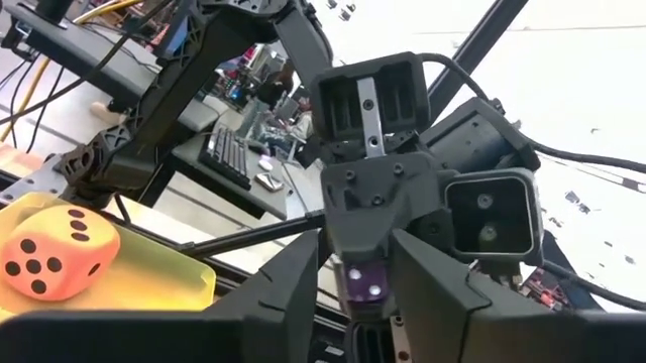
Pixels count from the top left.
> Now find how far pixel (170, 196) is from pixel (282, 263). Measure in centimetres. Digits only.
264.5
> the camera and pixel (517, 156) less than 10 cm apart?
No.
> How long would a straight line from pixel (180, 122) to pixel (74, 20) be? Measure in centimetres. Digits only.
41.7
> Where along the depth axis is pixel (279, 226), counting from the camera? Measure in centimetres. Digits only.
55.5
